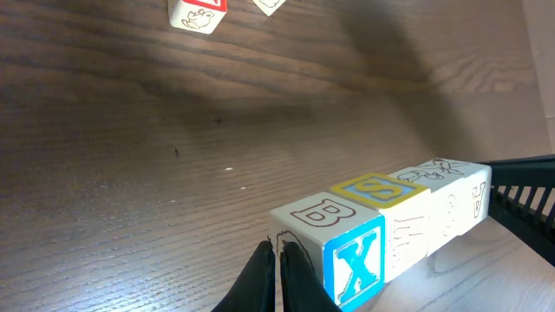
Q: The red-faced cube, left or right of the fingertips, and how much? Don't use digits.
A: left five centimetres
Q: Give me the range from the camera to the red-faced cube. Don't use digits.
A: eighteen centimetres
